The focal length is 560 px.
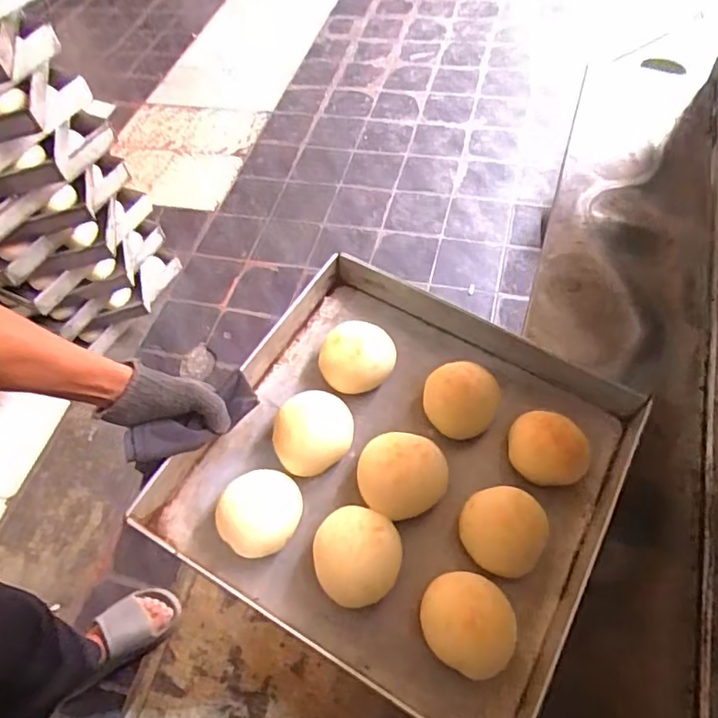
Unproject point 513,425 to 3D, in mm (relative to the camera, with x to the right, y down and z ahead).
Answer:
(192, 83, 701)

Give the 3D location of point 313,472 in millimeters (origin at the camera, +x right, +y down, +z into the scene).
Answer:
(-56, 139, 690)

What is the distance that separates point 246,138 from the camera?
88.75 inches

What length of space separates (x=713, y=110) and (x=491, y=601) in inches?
41.28

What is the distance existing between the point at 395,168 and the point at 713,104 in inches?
47.06

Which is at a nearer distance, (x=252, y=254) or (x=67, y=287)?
(x=67, y=287)

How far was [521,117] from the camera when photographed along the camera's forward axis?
2.15 m

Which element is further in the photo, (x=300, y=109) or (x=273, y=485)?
(x=300, y=109)

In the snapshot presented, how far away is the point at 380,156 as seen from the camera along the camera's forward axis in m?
2.17

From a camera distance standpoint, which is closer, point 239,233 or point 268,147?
point 239,233

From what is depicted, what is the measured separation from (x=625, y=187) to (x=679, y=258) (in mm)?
153

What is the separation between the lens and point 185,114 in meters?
2.31

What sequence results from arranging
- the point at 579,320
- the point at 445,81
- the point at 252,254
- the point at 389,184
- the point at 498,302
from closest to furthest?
the point at 579,320 → the point at 498,302 → the point at 252,254 → the point at 389,184 → the point at 445,81

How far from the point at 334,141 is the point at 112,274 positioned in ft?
3.94

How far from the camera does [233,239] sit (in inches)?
77.19

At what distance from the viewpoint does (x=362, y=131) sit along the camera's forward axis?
7.472 feet

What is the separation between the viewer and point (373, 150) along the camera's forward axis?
2.18m

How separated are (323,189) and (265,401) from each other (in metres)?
1.51

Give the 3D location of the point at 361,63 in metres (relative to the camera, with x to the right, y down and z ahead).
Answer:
(0.012, -1.352, 2.578)

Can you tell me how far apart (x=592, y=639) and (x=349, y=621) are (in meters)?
0.26

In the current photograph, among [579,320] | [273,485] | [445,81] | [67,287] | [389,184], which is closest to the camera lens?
[273,485]

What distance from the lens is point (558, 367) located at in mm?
744

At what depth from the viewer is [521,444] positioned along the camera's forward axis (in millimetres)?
680
